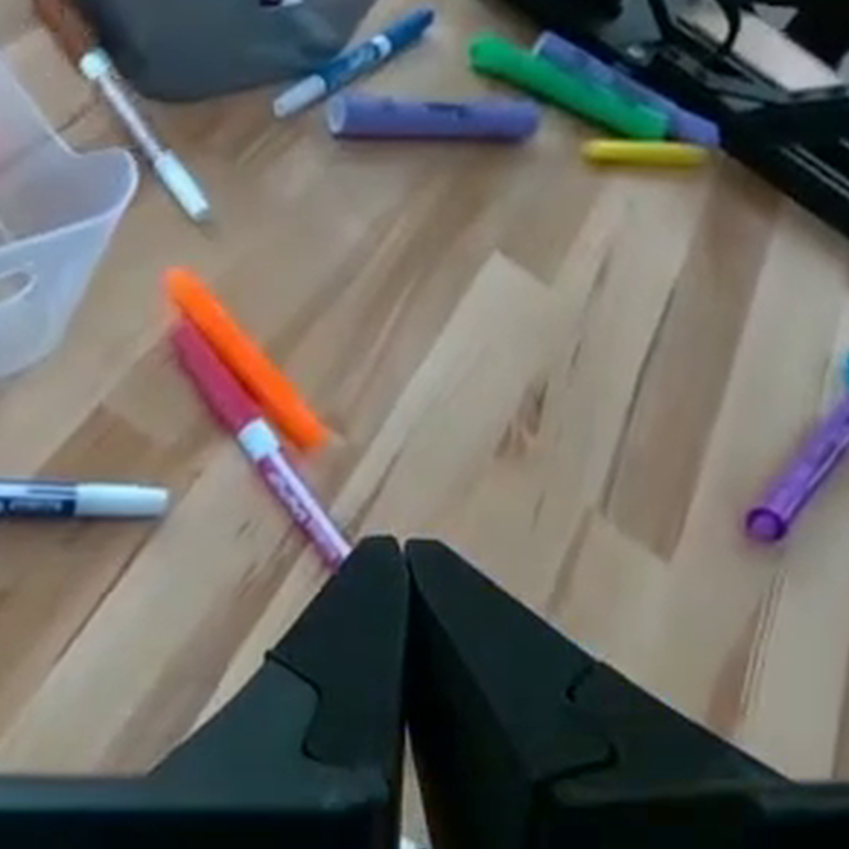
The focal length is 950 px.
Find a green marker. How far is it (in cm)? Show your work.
Location: (500, 62)
Endpoints: (470, 46), (662, 131)
Size in pixels = √((662 - 470)² + (131 - 46)²) = 210 px
Physical size ≈ 12.1 cm
Depth = focal length · physical size / size in pixels = 950 · 12.1 / 210 = 54.7 cm
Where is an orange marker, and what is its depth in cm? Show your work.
Location: (194, 301)
Endpoints: (171, 269), (316, 444)
Size in pixels = √((316 - 171)² + (444 - 269)²) = 227 px
Physical size ≈ 8.9 cm
Depth = focal length · physical size / size in pixels = 950 · 8.9 / 227 = 37.2 cm
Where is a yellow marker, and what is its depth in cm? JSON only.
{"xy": [608, 153], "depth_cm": 51.7}
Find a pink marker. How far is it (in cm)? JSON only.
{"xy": [234, 406], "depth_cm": 34.4}
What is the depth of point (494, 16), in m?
0.55
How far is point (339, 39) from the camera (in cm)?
45.1
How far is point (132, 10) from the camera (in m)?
0.39
